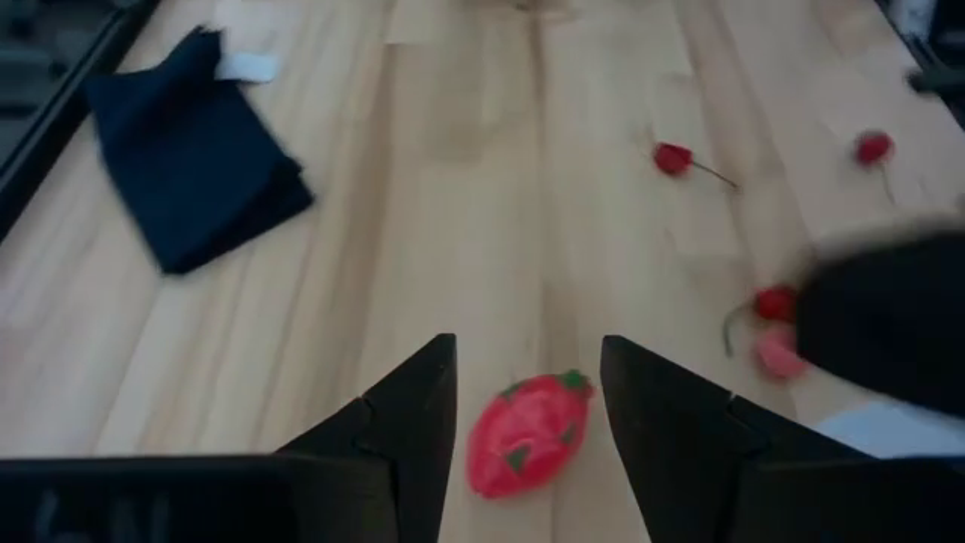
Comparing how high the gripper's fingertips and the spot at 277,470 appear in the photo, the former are higher.
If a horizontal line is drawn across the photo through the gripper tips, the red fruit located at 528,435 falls below it.
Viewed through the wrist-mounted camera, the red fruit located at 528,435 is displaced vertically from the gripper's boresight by 91 mm down.
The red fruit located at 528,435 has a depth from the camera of 226 mm.
